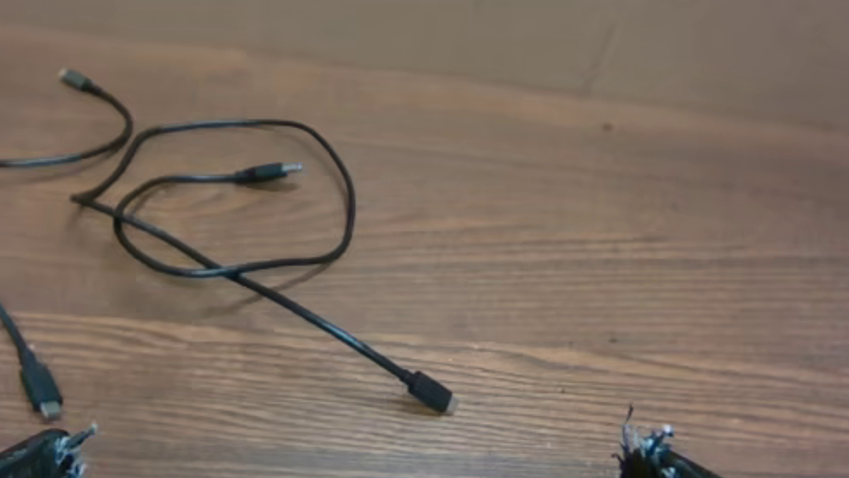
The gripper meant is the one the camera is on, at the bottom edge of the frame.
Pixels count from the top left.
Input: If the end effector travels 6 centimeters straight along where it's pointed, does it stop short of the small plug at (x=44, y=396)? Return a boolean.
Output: True
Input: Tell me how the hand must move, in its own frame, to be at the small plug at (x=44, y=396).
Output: The gripper should go 141 millimeters to the left, 90 millimeters down and 128 millimeters forward.
